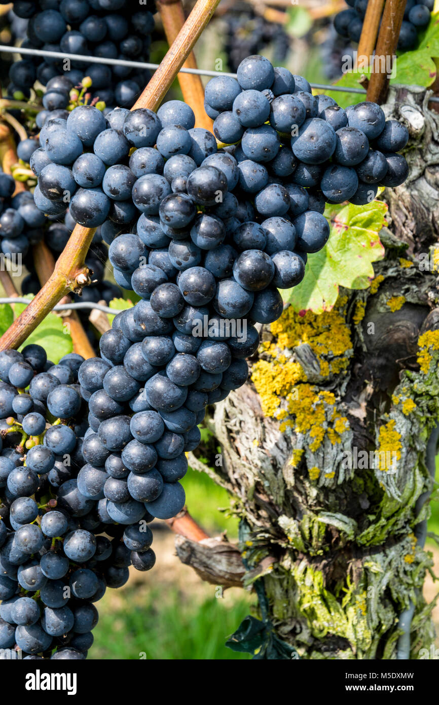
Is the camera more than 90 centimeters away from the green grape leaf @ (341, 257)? nope
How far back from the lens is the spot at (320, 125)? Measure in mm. about 337 millimeters
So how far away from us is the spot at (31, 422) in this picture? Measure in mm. about 377 millimeters
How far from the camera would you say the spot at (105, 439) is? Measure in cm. about 35.5 centimeters
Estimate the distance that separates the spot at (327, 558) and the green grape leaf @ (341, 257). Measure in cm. about 15.2 centimeters
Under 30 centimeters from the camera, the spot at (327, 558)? nope
